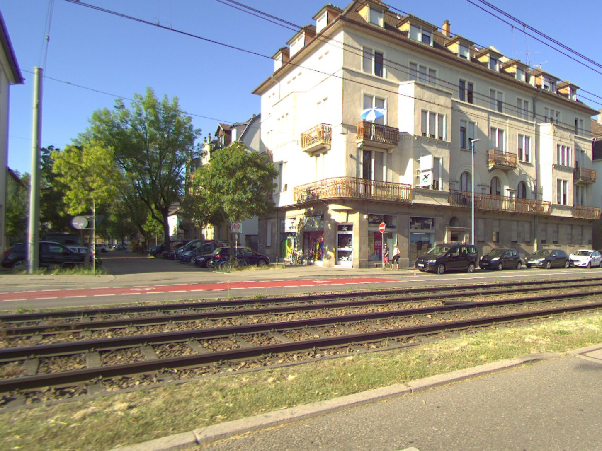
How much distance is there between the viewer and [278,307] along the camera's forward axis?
900 centimetres

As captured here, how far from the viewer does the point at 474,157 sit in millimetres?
32716

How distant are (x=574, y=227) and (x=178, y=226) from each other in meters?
59.5

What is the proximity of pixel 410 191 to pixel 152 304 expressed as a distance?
22.5 metres

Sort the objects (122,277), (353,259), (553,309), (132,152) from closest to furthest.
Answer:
1. (553,309)
2. (122,277)
3. (353,259)
4. (132,152)

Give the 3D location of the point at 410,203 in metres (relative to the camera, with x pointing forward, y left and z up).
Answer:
(28.87, -7.89, 1.54)

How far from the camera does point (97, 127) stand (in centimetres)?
4640

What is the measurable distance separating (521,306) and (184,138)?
39445 mm

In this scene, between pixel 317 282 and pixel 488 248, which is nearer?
pixel 317 282

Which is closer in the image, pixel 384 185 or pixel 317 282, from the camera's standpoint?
pixel 317 282

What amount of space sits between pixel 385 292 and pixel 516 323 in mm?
4841

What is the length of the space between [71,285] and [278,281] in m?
7.46

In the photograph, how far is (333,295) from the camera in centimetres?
1138

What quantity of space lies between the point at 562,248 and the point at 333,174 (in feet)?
89.6

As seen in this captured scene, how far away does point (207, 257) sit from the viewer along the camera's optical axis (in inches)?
1197

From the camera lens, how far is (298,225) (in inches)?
1235

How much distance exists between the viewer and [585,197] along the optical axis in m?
40.9

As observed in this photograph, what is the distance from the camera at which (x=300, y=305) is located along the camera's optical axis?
931cm

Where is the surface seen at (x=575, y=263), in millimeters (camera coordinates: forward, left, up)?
(31532, -22600, -3017)

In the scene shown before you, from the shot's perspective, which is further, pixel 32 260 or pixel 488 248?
pixel 488 248

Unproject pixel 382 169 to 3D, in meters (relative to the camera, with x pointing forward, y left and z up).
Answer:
(28.20, -5.70, 3.77)

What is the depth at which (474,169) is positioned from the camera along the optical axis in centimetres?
3266

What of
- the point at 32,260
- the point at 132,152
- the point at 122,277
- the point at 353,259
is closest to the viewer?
the point at 122,277
